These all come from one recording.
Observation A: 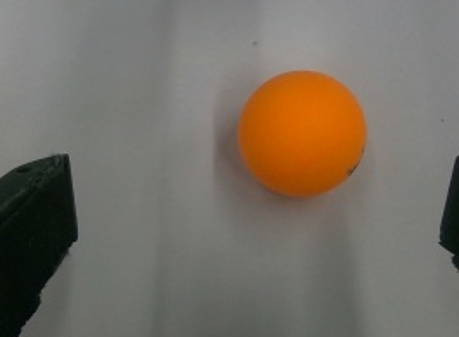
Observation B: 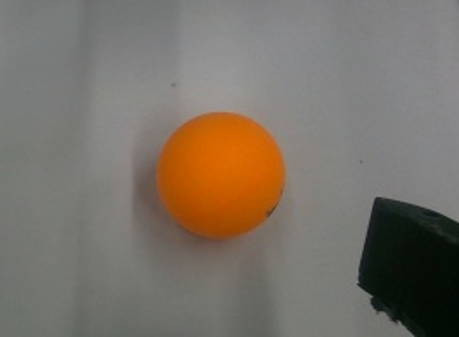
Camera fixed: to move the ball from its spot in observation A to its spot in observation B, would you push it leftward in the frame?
yes
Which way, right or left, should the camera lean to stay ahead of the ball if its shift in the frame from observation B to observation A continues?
right
